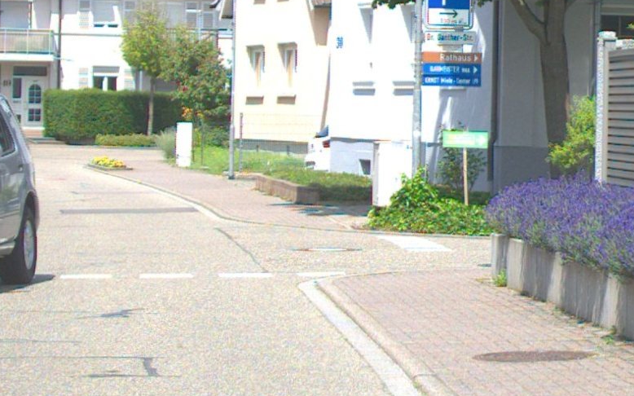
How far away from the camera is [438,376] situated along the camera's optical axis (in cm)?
1635

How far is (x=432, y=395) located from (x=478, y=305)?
6.61 m

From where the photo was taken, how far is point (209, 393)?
52.1 feet

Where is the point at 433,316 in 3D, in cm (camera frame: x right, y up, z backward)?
(88, -89, -2102)

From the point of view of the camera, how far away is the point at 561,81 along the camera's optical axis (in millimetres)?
44418

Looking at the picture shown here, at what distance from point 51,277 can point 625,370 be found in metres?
9.64

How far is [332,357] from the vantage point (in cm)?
1798

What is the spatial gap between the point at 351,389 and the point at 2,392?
199cm

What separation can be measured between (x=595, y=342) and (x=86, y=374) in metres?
3.59

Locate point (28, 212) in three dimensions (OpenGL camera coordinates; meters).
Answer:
(-2.49, -0.12, -24.16)

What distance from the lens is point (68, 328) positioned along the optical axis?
20.2m

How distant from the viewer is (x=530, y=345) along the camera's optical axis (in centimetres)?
1847

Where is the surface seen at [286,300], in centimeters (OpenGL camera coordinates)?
(-25, -84, -2315)

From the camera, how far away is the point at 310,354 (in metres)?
18.3

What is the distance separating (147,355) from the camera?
58.7ft

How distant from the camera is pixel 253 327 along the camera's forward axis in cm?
2036
